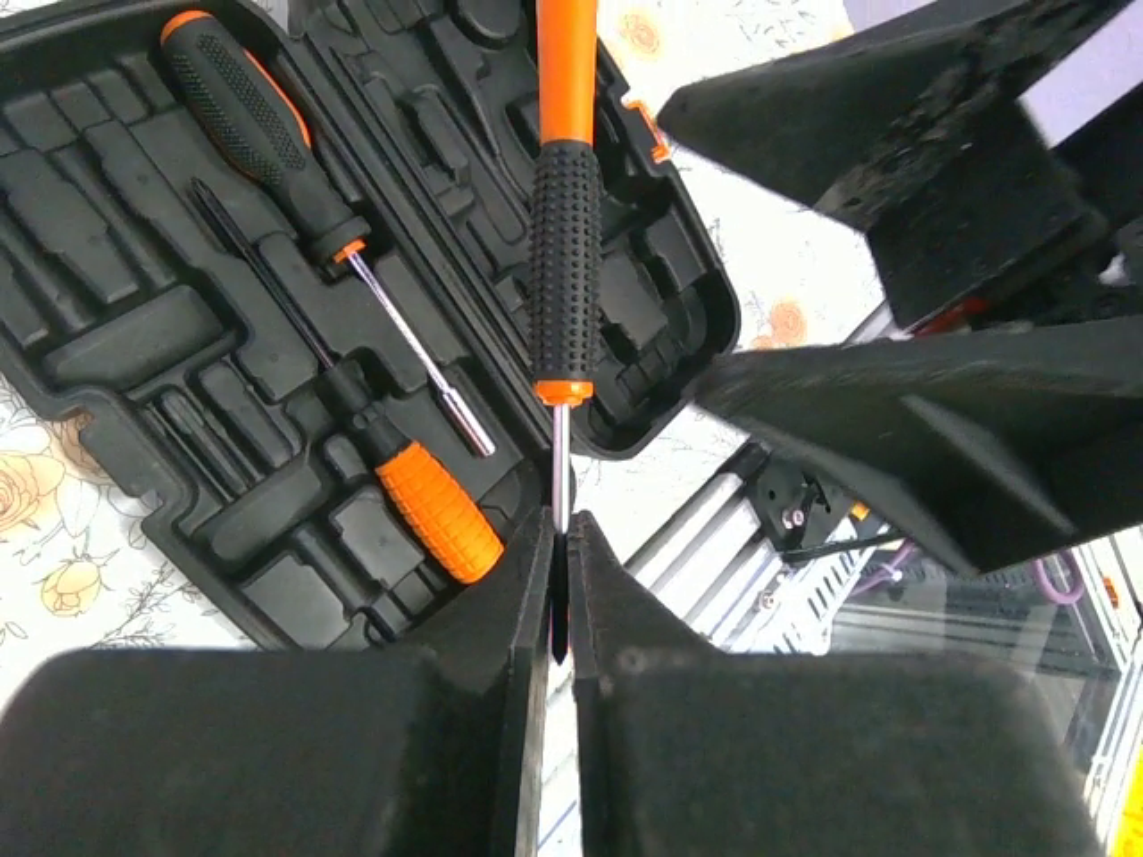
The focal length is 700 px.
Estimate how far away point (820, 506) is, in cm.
45.2
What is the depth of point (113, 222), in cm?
23.1
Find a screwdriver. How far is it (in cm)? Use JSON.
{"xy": [240, 106], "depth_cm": 24.7}
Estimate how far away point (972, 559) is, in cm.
14.9
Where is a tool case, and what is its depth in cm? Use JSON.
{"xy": [136, 325], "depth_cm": 24.1}
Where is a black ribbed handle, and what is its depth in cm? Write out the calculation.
Pixel: (565, 200)
Edge pixels: (566, 141), (566, 381)
Size in pixels = 381 - 141 = 240 px
True size ≈ 4.2 cm
Depth = focal length × true size / size in pixels = 700 × 4.2 / 240 = 12.2 cm
